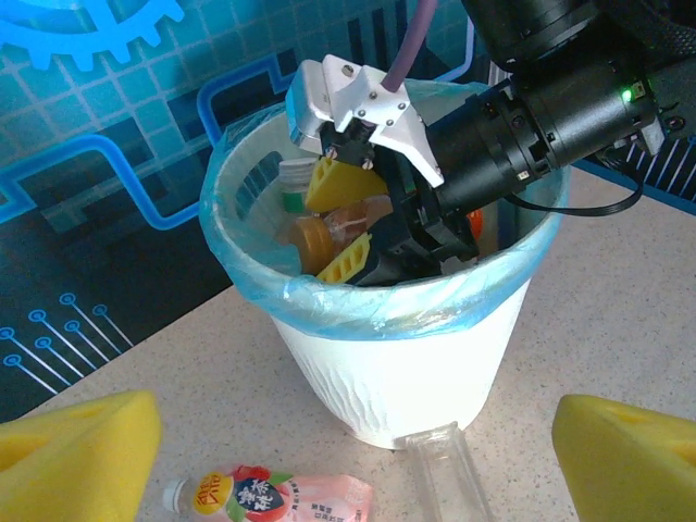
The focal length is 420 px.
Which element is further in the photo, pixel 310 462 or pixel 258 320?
pixel 258 320

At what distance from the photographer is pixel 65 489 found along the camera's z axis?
0.065m

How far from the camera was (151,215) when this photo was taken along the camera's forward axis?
0.534 meters

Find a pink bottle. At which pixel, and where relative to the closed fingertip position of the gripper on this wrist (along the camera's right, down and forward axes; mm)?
(277, 495), offset (-66, 184, 297)

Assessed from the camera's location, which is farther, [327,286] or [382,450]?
[382,450]

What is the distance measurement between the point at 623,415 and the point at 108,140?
0.521 m

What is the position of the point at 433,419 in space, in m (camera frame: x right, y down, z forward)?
(0.080, 0.149, 0.397)

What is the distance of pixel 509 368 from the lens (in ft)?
1.660

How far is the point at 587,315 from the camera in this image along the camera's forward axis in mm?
539

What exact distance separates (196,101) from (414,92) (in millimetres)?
273

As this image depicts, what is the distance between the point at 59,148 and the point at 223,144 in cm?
20.8

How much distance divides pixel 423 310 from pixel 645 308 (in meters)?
0.449

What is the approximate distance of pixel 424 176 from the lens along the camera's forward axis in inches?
8.71

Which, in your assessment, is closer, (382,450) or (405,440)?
(405,440)

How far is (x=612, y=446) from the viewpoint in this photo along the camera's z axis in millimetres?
73

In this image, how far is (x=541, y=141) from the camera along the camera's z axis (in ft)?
0.698

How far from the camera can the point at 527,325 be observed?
0.542 meters

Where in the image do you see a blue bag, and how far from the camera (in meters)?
[359,306], 0.235 meters

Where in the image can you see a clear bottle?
(446, 473)

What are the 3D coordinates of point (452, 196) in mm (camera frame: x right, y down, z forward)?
(57, -35, 231)
